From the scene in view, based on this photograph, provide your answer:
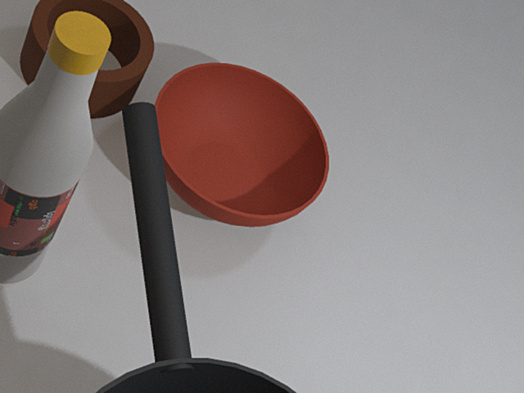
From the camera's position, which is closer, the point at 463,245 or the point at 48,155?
the point at 48,155

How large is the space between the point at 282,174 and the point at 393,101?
0.611ft

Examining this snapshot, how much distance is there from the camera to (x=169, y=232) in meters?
0.578

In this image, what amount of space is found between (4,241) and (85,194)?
0.122 m

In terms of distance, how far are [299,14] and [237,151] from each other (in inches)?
8.15

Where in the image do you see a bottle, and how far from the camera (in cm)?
(47,143), 53.9 cm

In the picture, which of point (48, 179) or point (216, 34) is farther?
point (216, 34)

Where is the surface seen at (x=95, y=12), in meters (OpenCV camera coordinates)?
(-0.139, -0.153, 0.786)

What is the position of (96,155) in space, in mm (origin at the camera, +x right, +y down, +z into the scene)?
(-132, -33, 748)

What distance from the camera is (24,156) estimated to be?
54.4 cm

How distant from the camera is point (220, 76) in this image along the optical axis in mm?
791

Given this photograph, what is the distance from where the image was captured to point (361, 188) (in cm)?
84.5

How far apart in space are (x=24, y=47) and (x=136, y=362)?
27.0cm

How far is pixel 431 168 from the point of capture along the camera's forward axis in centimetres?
89.7

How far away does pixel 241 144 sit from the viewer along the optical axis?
80.9cm

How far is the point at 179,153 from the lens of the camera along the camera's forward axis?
77.6 cm

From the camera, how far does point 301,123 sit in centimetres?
79.9
